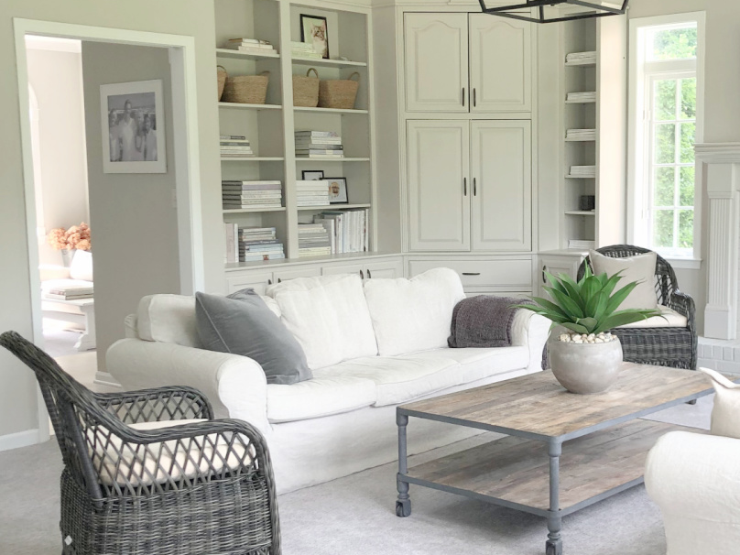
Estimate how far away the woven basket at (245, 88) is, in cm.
609.0
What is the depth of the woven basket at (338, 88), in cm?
666.4
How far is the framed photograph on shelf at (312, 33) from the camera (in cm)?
662.1
